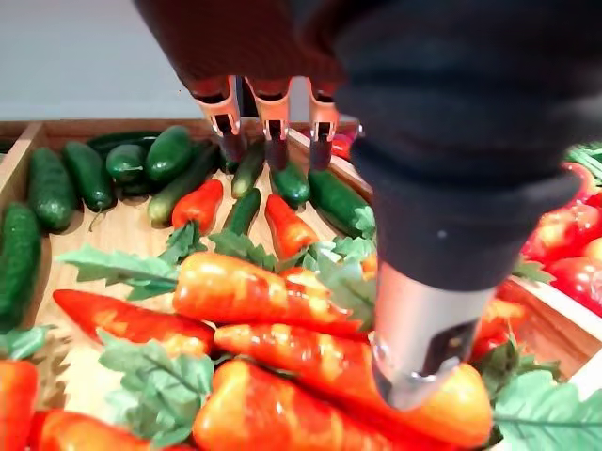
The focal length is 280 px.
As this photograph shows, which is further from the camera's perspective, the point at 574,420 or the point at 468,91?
the point at 574,420

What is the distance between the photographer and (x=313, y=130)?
0.193m

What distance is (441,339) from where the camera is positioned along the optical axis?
6.0 cm

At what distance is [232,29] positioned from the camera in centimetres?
6.4

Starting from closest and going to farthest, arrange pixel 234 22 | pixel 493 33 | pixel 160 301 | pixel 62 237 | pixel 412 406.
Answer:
pixel 493 33
pixel 234 22
pixel 412 406
pixel 160 301
pixel 62 237

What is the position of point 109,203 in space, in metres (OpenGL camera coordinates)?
(-0.260, 0.040, -0.373)

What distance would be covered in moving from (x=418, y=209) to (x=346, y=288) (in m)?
0.065

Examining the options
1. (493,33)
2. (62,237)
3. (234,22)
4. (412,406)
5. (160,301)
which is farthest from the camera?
(62,237)

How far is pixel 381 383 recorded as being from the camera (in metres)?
0.081

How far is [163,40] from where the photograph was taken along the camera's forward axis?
0.071m

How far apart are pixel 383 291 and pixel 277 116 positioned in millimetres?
144

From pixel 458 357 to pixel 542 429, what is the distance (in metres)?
0.100

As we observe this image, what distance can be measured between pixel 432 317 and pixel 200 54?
82 millimetres

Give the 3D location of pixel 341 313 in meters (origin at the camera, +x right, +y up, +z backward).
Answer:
(0.012, -0.028, -0.100)

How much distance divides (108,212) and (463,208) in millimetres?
426

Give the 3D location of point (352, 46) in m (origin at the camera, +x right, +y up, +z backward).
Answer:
(0.007, 0.030, -0.046)

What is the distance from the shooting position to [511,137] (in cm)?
3.9

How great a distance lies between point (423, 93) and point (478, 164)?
1.3cm

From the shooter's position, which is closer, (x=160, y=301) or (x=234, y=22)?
(x=234, y=22)

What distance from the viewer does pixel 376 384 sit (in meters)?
0.082

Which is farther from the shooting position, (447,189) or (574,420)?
(574,420)

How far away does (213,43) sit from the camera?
0.069m

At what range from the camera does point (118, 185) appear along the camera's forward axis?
15.44 inches
